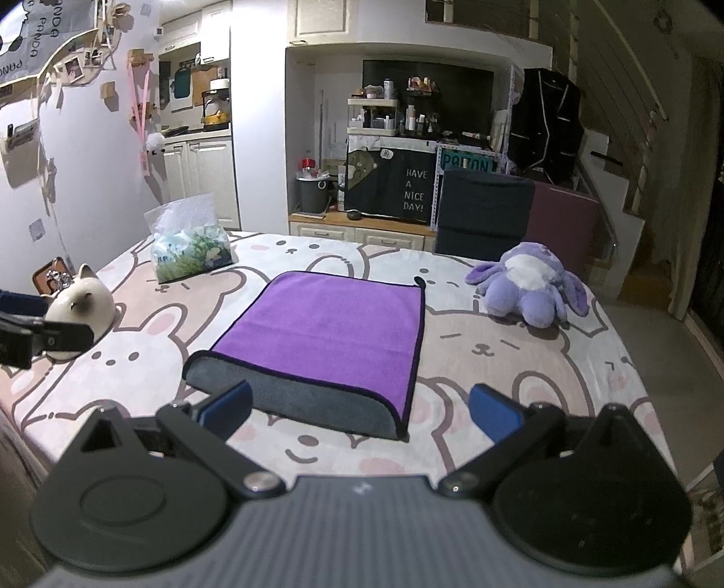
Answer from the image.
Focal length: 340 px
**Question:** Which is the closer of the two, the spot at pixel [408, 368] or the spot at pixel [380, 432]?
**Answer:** spot at pixel [380, 432]

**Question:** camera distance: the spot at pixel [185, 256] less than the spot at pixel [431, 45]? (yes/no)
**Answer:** yes

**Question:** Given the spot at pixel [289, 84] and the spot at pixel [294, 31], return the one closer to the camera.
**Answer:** spot at pixel [294, 31]

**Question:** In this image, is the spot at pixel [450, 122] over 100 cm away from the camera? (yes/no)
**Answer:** yes

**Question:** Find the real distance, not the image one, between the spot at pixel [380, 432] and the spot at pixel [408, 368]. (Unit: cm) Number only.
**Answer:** 12

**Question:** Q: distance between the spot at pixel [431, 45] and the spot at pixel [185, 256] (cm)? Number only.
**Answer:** 190

